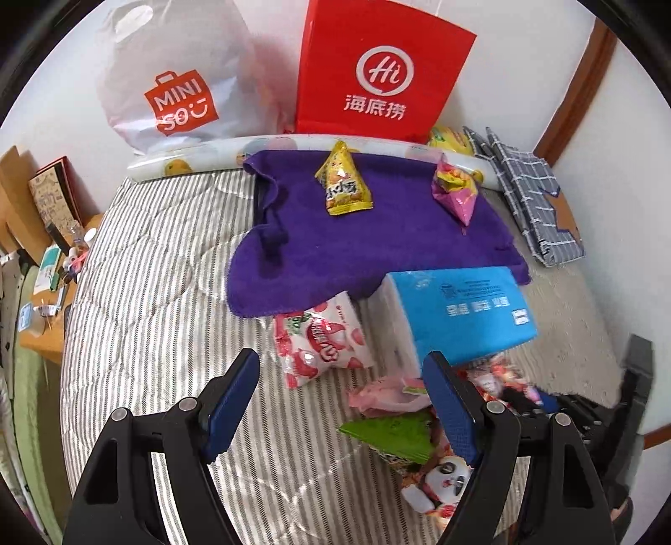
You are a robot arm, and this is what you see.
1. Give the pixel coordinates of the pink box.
Not visible
